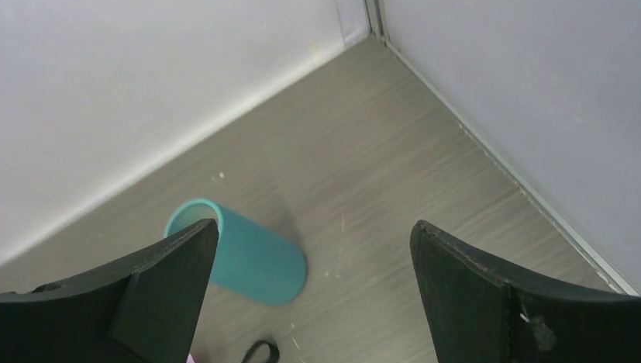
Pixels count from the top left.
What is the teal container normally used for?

Holding things inside it

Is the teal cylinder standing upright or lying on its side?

It is lying on its side.

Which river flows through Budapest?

The Danube flows through Budapest.

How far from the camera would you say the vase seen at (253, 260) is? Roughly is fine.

37 cm

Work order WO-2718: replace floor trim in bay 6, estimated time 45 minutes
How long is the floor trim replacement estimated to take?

45 minutes

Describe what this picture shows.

A hollow teal cylinder lies on a grey wood-look floor between pale panels, with two black gripper fingers at the lower edge and a small black looped object and a bit of pink nearby.

